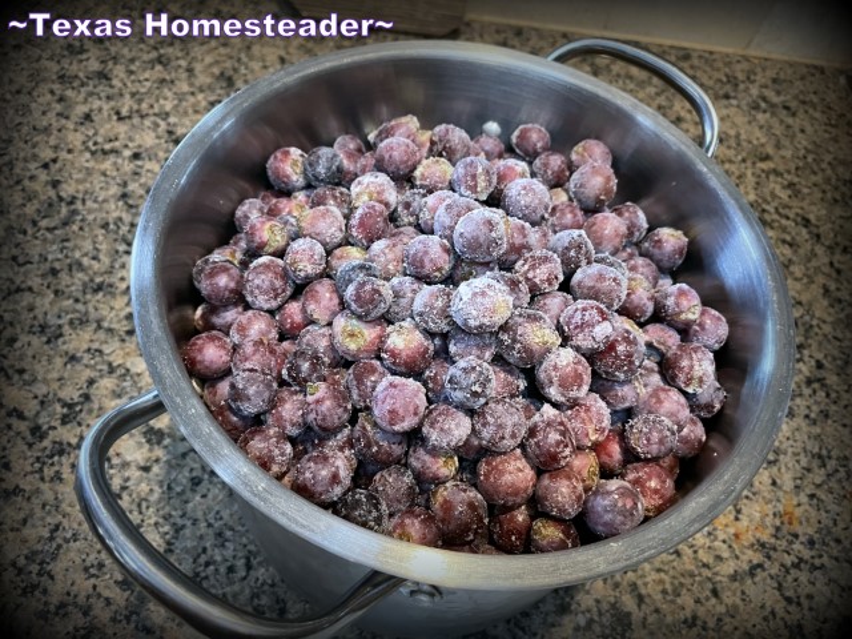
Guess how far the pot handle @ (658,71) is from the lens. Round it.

about 51 cm

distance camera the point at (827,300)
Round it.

about 63 cm

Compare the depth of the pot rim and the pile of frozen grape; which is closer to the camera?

the pot rim

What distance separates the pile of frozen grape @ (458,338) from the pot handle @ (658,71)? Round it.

about 21 cm

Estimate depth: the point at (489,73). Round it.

about 50 cm

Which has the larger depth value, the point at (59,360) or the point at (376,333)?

the point at (59,360)

